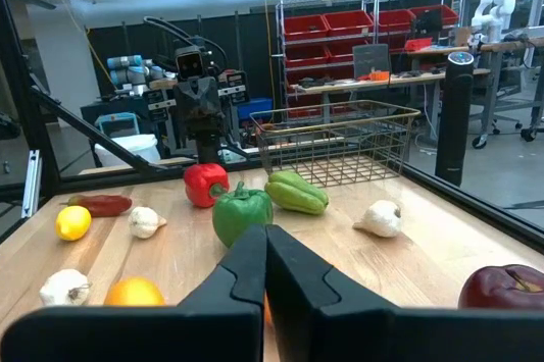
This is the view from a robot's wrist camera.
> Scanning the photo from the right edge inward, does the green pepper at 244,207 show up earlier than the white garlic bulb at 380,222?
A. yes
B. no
B.
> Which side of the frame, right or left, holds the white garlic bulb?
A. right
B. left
A.
